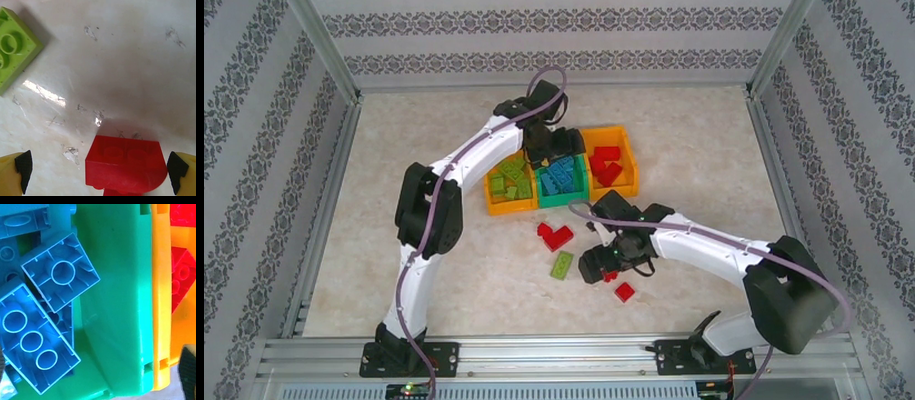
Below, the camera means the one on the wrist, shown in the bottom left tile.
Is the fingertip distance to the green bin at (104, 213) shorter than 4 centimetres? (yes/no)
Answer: no
